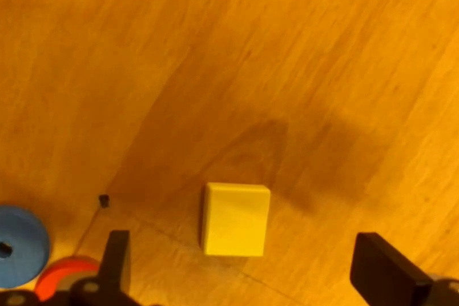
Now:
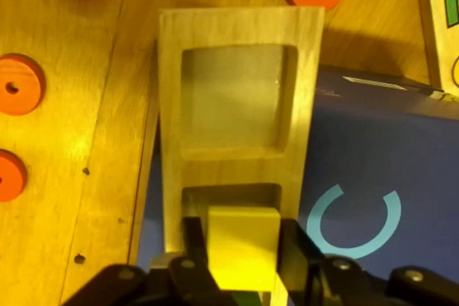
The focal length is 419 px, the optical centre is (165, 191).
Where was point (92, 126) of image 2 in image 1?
out of view
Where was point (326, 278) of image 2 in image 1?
on the gripper
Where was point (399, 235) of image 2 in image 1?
out of view
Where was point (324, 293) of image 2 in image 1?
on the gripper
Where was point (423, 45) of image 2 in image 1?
out of view
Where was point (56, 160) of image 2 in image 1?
out of view
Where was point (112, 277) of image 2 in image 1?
on the gripper
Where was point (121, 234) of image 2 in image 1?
out of view
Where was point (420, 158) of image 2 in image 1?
out of view
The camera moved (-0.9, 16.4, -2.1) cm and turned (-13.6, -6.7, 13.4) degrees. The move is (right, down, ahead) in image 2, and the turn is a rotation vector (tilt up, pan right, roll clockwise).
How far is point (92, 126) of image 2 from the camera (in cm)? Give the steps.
Same point in image 1: out of view, so can't triangulate
Depth ≈ 29.0 cm
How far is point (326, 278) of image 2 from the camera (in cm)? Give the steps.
Same point in image 1: it moves with the camera, so can't triangulate
Depth ≈ 12.0 cm
